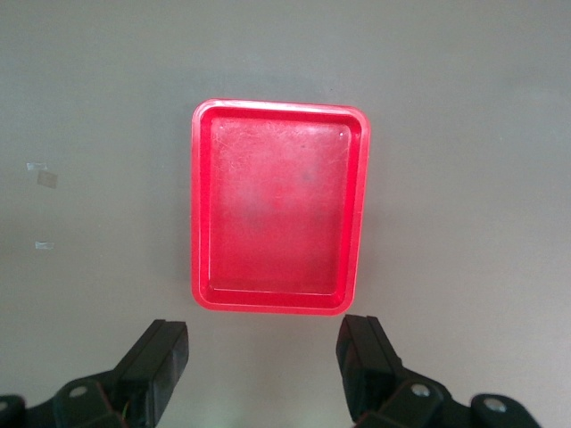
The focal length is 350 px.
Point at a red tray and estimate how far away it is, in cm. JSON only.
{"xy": [278, 177], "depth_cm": 55.2}
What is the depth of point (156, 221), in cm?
56.7
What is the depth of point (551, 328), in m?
0.610
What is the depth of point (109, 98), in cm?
52.9
